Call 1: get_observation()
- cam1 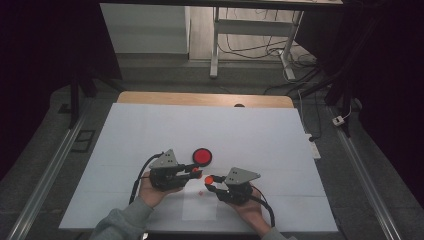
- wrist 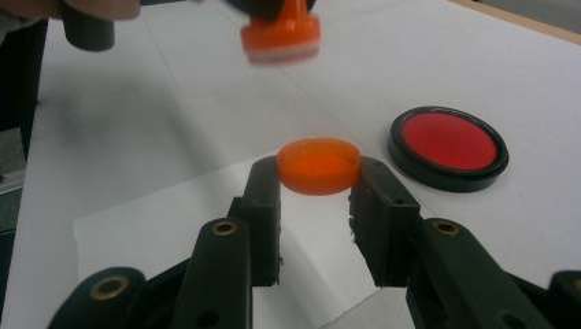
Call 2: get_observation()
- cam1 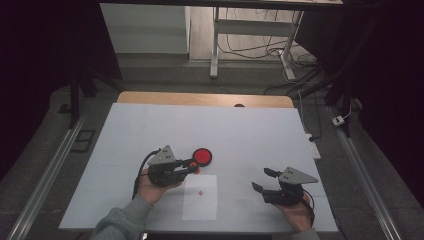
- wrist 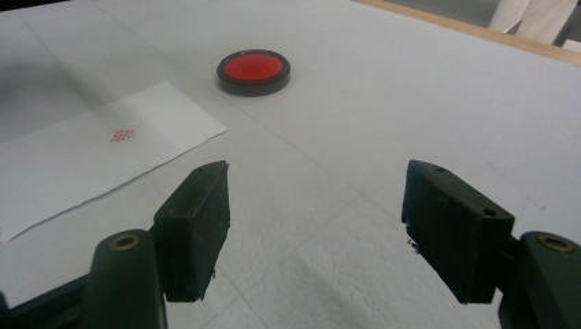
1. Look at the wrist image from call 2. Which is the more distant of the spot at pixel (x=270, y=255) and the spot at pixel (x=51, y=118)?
the spot at pixel (x=51, y=118)
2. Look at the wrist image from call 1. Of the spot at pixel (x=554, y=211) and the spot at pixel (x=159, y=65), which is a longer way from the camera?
the spot at pixel (x=159, y=65)
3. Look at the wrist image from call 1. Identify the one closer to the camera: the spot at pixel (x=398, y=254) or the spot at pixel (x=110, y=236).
the spot at pixel (x=398, y=254)
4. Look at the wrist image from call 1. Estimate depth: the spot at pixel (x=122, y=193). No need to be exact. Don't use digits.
one hundred seventy-one millimetres
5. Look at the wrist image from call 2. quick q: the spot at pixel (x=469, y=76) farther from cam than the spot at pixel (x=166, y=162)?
yes
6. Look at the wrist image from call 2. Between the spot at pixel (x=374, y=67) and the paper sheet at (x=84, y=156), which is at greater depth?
the spot at pixel (x=374, y=67)
